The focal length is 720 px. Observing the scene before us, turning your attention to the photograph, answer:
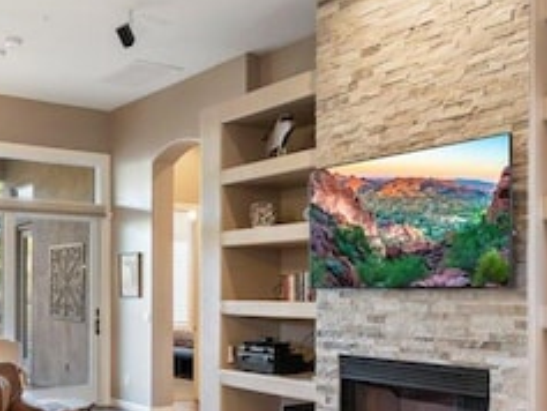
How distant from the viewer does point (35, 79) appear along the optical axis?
6996 millimetres

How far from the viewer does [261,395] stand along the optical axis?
6061mm

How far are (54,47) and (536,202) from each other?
4.06 meters

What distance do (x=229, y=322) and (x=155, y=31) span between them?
2449 mm

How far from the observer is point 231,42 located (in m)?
6.29

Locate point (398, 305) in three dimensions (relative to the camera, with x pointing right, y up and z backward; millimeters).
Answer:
(729, -620, -4517)

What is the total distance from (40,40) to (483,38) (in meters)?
3.51

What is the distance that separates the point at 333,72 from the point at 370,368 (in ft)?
6.41

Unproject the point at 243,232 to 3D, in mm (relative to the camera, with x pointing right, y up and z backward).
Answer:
(-260, -222, -5843)

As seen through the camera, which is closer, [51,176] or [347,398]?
[347,398]

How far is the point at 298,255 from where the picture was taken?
627 cm

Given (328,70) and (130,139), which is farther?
(130,139)

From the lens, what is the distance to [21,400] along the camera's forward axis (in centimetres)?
438

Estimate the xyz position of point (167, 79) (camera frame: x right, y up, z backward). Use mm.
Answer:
(-1078, 1235, -7240)

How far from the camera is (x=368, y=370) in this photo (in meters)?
4.64

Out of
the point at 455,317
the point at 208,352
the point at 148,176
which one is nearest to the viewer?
the point at 455,317

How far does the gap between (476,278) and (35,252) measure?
5.11 meters

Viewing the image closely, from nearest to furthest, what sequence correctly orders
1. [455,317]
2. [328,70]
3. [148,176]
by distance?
[455,317]
[328,70]
[148,176]

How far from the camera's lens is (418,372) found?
4.38m

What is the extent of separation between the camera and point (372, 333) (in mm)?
4633

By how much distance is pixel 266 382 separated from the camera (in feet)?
17.9

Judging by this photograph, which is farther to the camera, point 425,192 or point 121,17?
point 121,17

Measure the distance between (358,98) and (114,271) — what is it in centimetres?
412
